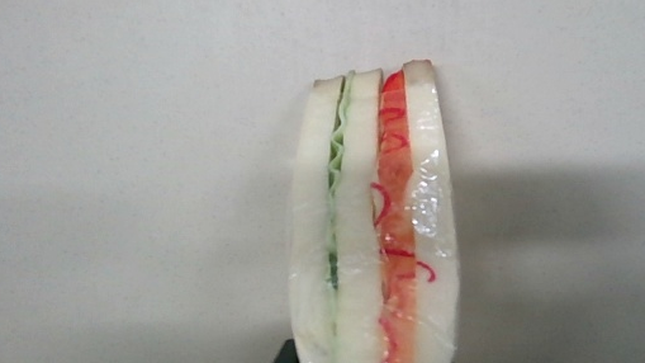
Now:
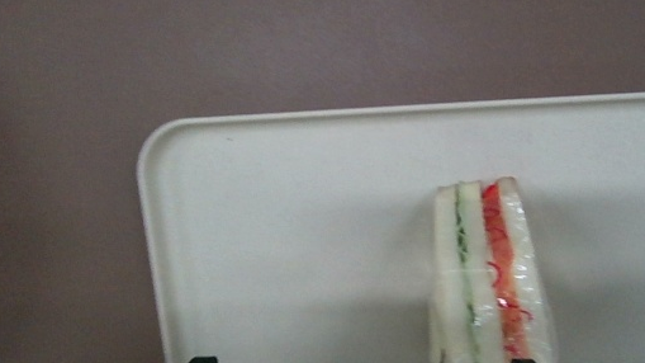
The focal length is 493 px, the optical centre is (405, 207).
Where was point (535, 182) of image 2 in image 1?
[465, 71]
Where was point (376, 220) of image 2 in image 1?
[228, 133]
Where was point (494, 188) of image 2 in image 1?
[399, 77]
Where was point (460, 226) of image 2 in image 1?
[338, 133]
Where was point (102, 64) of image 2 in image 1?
out of view
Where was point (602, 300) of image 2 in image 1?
[568, 252]
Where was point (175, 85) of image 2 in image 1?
out of view
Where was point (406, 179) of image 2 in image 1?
[268, 69]
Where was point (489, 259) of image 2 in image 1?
[375, 180]
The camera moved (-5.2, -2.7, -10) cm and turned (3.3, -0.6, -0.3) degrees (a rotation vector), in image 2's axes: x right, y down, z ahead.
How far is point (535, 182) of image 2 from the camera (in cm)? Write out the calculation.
Match in image 1: (465, 71)
Lens distortion: small
Corrected for the turn = (465, 71) rotated by (-3.3, 0.6, 0.3) degrees = (470, 101)
Parallax in y = 101 - 182 = -81 px
Pixels from centre = 101 - 207 = -106 px
Depth = (focal length * move down - pixels from centre * move ahead) / parallax = (493 * (-2.7) - (-106) * (-10)) / (-81) = (-1331.1 - 1060) / (-81) = -2391.1 / (-81) = 29.5 cm
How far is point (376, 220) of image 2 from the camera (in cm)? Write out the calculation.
Match in image 1: (228, 133)
Lens distortion: small
Corrected for the turn = (228, 133) rotated by (-3.3, 0.6, 0.3) degrees = (235, 161)
Parallax in x = 235 - 376 = -141 px
Pixels from centre = 235 - 405 = -170 px
Depth = (focal length * move right - pixels from centre * move ahead) / parallax = (493 * (-5.2) - (-170) * (-10)) / (-141) = (-2563.6 - 1700) / (-141) = -4263.6 / (-141) = 30.2 cm
